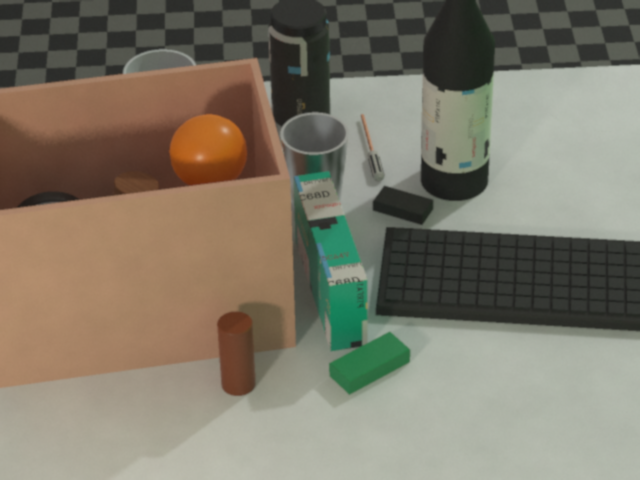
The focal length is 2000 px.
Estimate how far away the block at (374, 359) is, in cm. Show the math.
Real size ≈ 8.0 cm
Endpoints: (335, 380), (404, 344)
Apparent size = sqrt((404 - 335)^2 + (380 - 344)^2) = 78 px
Distance from the camera = focal length * real size / apparent size = 2000 * 8.0 / 78 = 205.1 cm
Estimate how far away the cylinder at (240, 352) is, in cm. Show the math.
Real size ≈ 3.3 cm
Endpoints: (219, 354), (253, 352)
Apparent size = sqrt((253 - 219)^2 + (354 - 352)^2) = 34 px
Distance from the camera = focal length * real size / apparent size = 2000 * 3.3 / 34 = 194.1 cm
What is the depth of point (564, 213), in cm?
218.5
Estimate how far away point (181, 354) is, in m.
2.010
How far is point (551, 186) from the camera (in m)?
2.221
